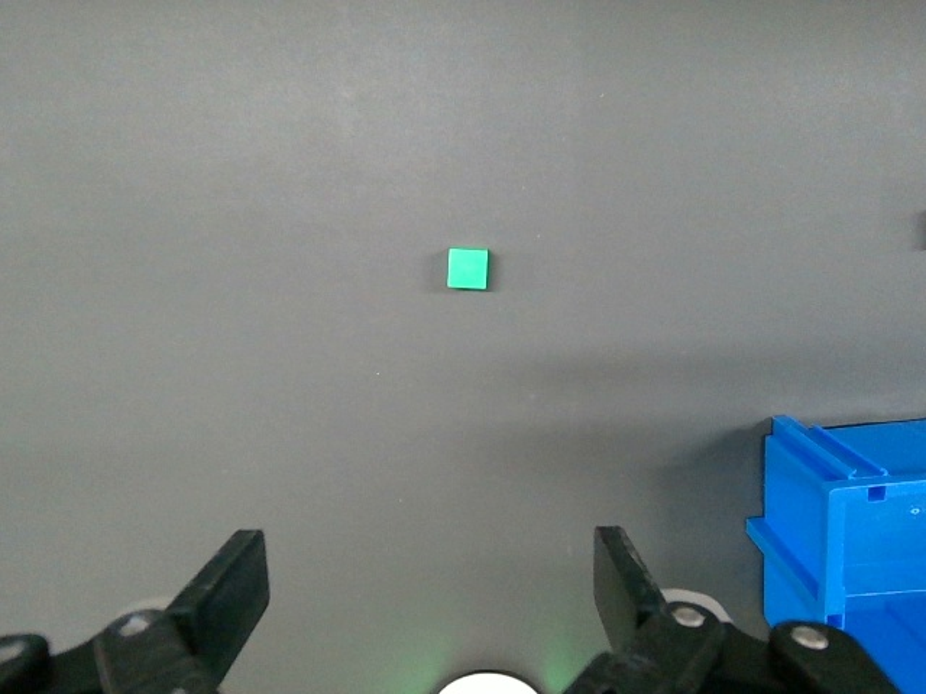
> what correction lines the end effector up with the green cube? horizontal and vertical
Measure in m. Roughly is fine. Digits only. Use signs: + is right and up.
[0.01, 0.11]
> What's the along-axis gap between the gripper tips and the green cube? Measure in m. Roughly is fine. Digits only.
0.38
